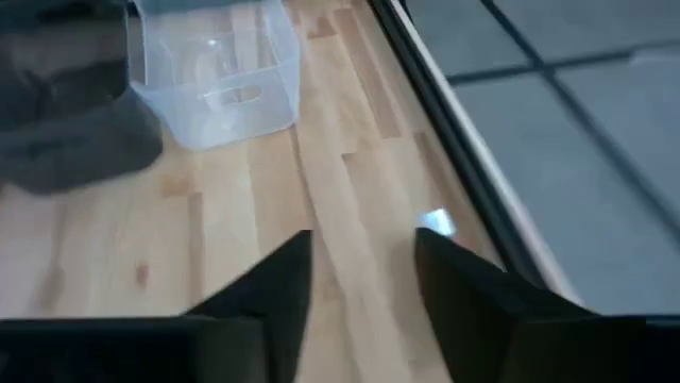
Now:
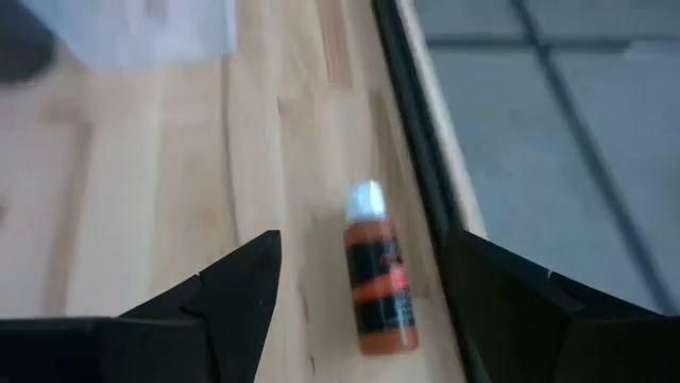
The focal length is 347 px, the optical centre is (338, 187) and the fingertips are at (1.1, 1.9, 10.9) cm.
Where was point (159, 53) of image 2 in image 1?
[241, 130]
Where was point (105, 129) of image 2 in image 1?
[210, 195]
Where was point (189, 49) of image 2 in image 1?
[263, 123]
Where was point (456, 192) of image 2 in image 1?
[511, 211]
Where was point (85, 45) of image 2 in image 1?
[186, 132]
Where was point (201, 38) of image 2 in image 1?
[270, 114]
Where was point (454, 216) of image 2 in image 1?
[515, 234]
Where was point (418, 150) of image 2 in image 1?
[468, 179]
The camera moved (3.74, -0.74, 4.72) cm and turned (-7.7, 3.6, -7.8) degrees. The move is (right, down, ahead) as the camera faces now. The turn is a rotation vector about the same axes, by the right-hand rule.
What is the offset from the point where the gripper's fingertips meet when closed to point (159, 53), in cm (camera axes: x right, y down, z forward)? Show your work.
In image 1: (241, 130)
Lens distortion: small
With the camera's turn undone = (241, 130) rotated by (7.7, -3.6, 7.8) degrees = (226, 64)
Shift in x = 226 − 159 = 67 px
Pixels from centre = 226 − 338 = -112 px
Depth = (focal length × move right − pixels from centre × move ahead) / shift = (347 × 3.74 − (-112) × 4.72) / 67 = (1297.78 − (-528.64)) / 67 = 1826.42 / 67 = 27.3 cm
Right of the camera ≈ -14.2 cm
Down from the camera ≈ -10.7 cm
From the fingertips = (right, down, depth) − fingertips = (-14.2, -10.7, 27.3) − (1.1, 1.9, 10.9) = (-15.3, -12.6, 16.4) cm
Would the fingertips close on that exact spot? no
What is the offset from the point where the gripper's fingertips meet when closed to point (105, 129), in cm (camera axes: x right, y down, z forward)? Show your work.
In image 1: (210, 195)
Lens distortion: small
With the camera's turn undone = (210, 195) rotated by (7.7, -3.6, 7.8) degrees = (187, 128)
Shift in x = 187 − 105 = 82 px
Pixels from centre = 187 − 338 = -151 px
Depth = (focal length × move right − pixels from centre × move ahead) / shift = (347 × 3.74 − (-151) × 4.72) / 82 = (1297.78 − (-712.72)) / 82 = 2010.5 / 82 = 24.5 cm
Right of the camera ≈ -16.6 cm
Down from the camera ≈ -4.2 cm
From the fingertips = (right, down, depth) − fingertips = (-16.6, -4.2, 24.5) − (1.1, 1.9, 10.9) = (-17.7, -6.1, 13.6) cm
Would the fingertips close on that exact spot? no
